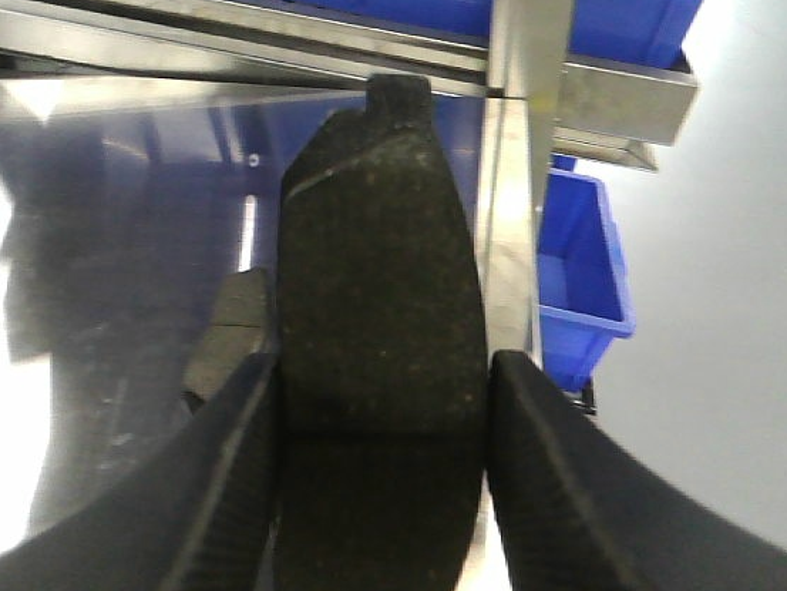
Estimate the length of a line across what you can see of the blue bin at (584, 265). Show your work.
True size ≈ 37.1 cm
Opposite edges: (582, 176), (588, 378)
Size in pixels = √((588 - 582)² + (378 - 176)²) = 202 px
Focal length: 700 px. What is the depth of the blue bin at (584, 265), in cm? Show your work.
Distance from the camera = focal length · true size / size in pixels = 700 · 37.1 / 202 = 128.6 cm
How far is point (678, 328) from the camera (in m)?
1.485
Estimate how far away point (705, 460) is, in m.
1.240
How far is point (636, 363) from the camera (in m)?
1.403
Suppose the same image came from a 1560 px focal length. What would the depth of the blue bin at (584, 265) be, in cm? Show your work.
Distance from the camera = focal length · true size / size in pixels = 1560 · 37.1 / 202 = 286.5 cm
